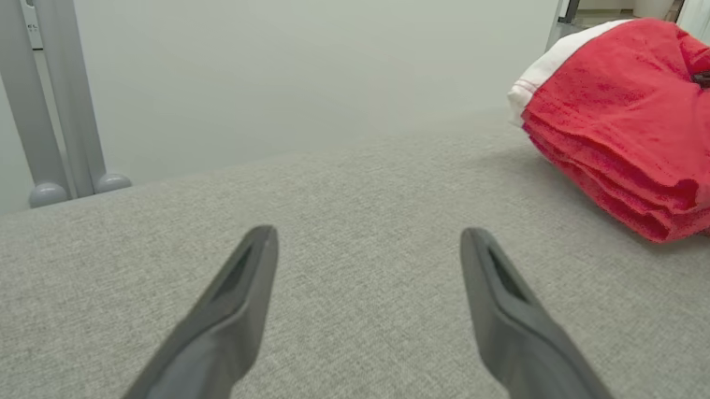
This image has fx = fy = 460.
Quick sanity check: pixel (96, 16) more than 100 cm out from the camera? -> Nope.
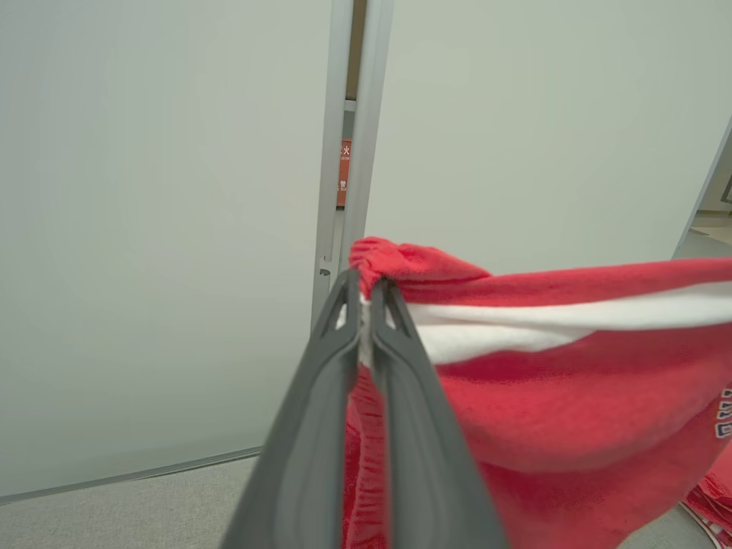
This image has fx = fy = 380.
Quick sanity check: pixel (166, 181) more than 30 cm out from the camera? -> Yep.
